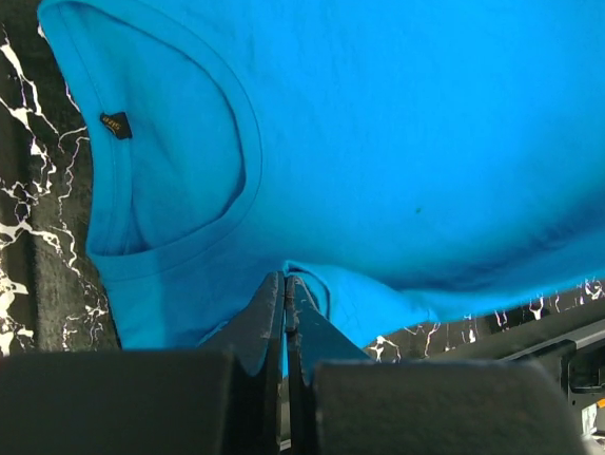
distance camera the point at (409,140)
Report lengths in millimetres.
361 millimetres

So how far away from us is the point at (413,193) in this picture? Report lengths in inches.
14.4 inches

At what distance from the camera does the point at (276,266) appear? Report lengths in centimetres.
30.3 centimetres

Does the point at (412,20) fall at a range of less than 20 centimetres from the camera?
no

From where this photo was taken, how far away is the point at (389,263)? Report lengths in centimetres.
35.5 centimetres

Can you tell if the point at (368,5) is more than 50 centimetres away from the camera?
no

